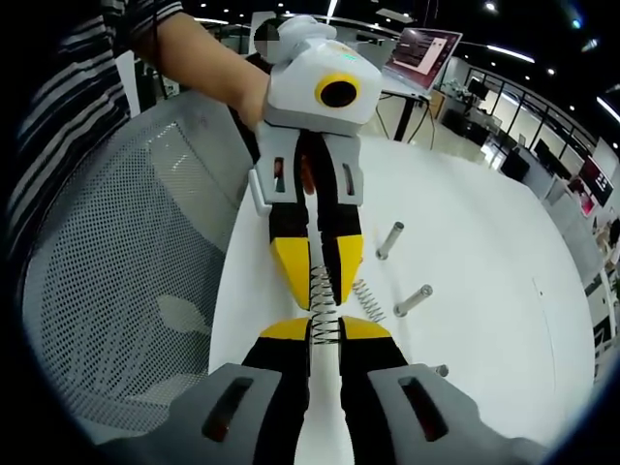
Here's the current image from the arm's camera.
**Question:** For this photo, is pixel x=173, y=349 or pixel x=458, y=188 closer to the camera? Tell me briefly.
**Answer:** Pretty sure it's pixel x=173, y=349.

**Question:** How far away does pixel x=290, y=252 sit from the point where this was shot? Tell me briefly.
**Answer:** Roughly 0.121 m.

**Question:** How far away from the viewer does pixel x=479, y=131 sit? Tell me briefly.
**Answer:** It's about 3.228 m away.

